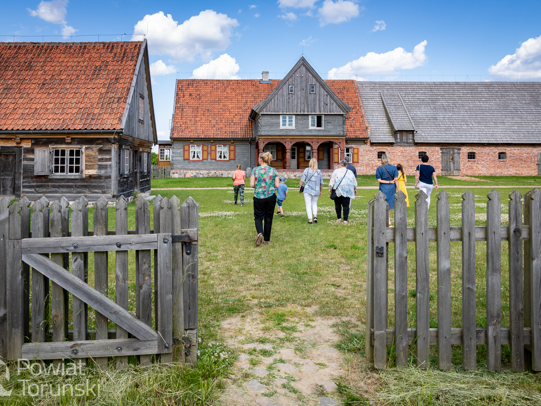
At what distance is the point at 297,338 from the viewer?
4.07m

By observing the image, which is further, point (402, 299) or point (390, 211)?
point (390, 211)

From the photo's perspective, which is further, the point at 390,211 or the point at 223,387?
the point at 390,211

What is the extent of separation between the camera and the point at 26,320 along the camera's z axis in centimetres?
334

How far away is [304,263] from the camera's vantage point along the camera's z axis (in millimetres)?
6996

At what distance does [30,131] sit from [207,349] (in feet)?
49.3

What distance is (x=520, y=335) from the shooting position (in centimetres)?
337

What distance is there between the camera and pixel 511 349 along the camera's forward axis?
3.38 meters

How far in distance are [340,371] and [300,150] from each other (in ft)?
108

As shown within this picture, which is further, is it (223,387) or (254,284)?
(254,284)

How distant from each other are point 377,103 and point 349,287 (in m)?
34.4

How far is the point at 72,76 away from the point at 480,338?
18274 millimetres

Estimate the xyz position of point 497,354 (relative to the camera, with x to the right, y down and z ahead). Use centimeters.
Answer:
(175, 117, 337)

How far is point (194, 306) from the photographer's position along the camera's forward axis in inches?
134

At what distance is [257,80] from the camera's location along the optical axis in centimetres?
3808

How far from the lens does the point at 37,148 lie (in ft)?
53.6

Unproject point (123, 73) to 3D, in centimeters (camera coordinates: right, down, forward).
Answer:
(-594, -522, 1745)

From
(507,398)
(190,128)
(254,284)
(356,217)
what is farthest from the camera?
(190,128)

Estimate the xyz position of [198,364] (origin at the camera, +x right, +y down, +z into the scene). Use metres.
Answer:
(-0.57, 1.27, 3.40)

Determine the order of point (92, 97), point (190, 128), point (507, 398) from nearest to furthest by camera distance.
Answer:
point (507, 398) < point (92, 97) < point (190, 128)

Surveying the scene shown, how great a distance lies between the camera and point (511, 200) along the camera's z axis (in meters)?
3.30

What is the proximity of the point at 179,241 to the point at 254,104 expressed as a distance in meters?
34.2

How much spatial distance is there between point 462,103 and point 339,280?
120 ft
